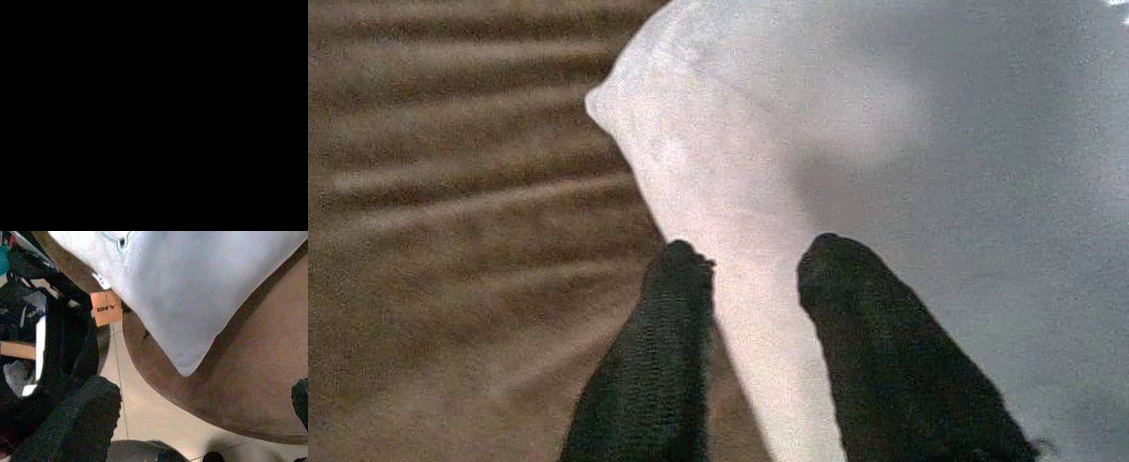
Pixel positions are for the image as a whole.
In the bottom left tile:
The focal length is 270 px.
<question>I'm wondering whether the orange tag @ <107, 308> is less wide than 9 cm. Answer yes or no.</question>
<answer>Yes.</answer>
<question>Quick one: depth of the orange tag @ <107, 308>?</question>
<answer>I'd say 40.9 cm.</answer>
